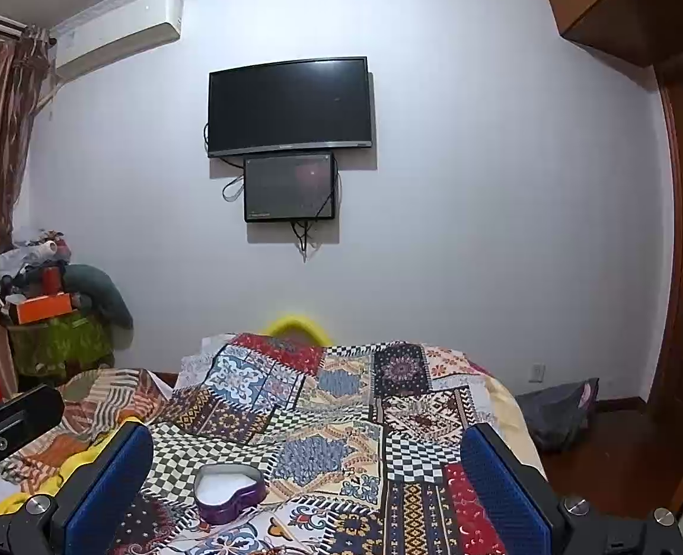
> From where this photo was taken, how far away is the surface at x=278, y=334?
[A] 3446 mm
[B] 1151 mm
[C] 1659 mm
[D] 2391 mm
C
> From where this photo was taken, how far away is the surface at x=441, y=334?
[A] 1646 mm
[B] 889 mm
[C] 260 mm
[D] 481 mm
A
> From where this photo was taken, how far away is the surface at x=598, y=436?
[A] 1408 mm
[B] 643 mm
A
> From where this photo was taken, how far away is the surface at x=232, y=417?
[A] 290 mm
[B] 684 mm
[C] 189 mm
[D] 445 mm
B
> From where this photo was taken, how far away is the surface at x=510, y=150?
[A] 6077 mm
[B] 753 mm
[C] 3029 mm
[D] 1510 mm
D
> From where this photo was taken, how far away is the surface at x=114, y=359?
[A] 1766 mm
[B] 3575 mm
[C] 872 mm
A
